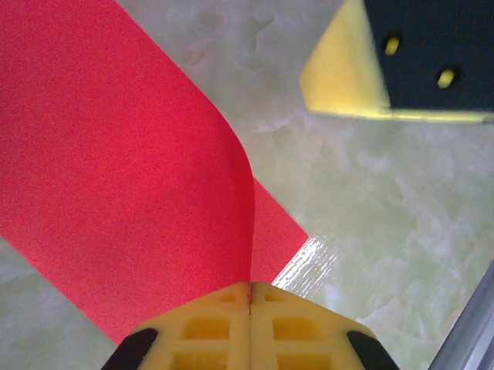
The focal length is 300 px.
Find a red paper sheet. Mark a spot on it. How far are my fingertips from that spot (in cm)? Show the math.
Where the fingertips would meet: pixel (250, 279), depth ≈ 9.5 cm
Red paper sheet: pixel (129, 186), depth ≈ 14.1 cm
Ahead = object depth - fingertip depth = 14.1 - 9.5 = 4.6 cm
Right of the fingertips ≈ -5.6 cm
Down from the fingertips ≈ -2.9 cm
Distance = √(ahead² + right² + down²) = √(4.6² + (-5.6)² + (-2.9)²) = 7.8 cm
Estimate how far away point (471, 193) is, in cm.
21.5
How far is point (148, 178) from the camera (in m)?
0.144
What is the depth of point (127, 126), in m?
0.145
